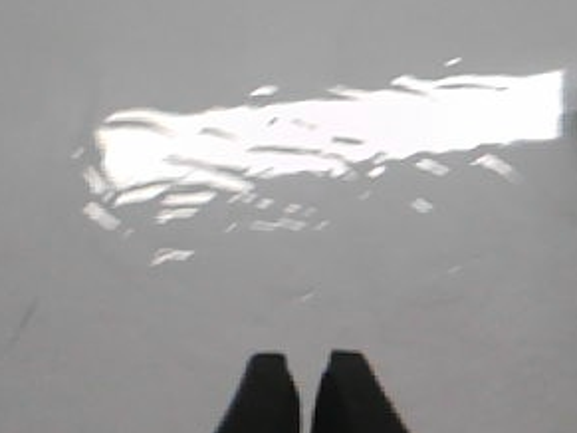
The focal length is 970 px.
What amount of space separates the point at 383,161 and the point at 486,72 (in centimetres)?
5.9

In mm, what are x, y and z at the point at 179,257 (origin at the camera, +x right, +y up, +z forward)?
(-35, -13, 312)

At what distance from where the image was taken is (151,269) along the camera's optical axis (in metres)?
0.31

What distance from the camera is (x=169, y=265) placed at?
310mm

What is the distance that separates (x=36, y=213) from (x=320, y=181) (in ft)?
0.31

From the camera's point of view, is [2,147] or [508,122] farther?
[508,122]

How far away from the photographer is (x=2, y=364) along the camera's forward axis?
0.947 ft

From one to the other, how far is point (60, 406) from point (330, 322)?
3.34 inches

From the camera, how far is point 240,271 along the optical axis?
1.029 ft

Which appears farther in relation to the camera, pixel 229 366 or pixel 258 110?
pixel 258 110

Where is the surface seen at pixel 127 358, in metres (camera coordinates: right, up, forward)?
(-0.048, -0.042, 0.296)

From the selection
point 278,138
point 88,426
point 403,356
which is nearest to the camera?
point 88,426

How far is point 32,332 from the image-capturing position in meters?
0.29

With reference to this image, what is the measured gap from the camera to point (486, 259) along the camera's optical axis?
1.085ft

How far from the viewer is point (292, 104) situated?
0.34 meters

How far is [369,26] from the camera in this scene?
363 mm

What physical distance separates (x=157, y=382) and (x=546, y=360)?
12.4 centimetres

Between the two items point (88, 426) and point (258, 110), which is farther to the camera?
point (258, 110)

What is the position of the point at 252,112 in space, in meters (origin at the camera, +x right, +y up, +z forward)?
(-0.012, 0.036, 0.339)

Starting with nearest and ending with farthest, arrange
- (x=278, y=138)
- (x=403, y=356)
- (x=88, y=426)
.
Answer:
(x=88, y=426) → (x=403, y=356) → (x=278, y=138)

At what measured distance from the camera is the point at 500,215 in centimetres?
33.9

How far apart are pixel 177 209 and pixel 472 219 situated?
10.1 cm

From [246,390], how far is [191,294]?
20.8 cm
